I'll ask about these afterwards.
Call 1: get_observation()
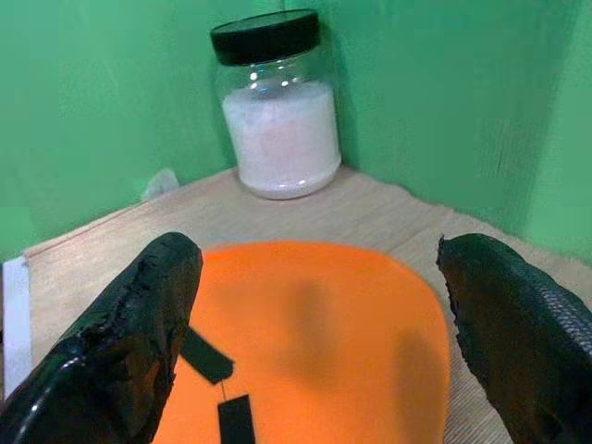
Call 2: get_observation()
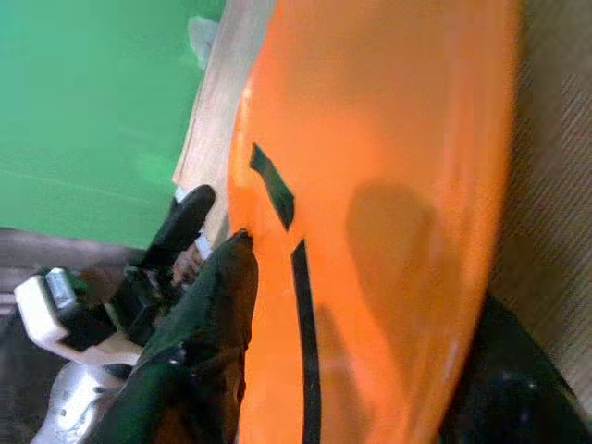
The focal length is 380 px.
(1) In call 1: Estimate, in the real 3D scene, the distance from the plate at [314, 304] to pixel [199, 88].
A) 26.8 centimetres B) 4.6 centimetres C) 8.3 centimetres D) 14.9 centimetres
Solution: A
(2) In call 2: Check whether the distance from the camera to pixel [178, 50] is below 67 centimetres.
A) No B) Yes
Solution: B
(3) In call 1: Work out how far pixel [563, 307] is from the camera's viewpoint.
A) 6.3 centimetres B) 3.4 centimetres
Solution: A
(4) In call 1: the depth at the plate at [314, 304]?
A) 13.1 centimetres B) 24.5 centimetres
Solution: B
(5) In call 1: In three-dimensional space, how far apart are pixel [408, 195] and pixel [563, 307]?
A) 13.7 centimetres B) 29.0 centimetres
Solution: B
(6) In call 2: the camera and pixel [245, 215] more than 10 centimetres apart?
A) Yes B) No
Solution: A
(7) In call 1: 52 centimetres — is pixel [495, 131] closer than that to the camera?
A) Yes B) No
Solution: A
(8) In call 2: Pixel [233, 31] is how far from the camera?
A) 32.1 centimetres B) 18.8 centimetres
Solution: A
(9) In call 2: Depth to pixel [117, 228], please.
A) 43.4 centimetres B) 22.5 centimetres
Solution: A
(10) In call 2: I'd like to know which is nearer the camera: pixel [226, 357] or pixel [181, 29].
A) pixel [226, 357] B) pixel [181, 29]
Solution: A
